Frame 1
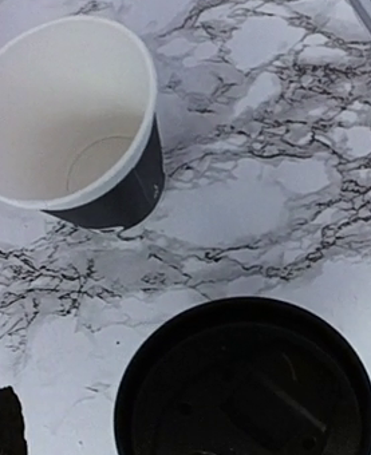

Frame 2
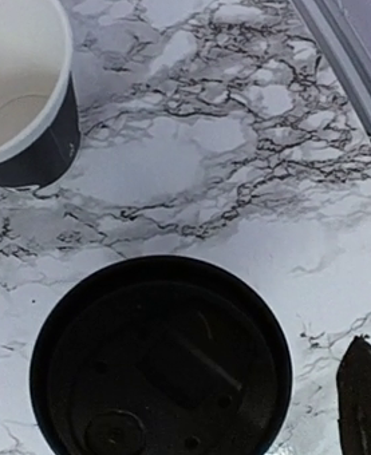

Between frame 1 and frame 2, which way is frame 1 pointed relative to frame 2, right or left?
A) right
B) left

B

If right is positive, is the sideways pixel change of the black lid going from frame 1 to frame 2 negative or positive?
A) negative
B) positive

A

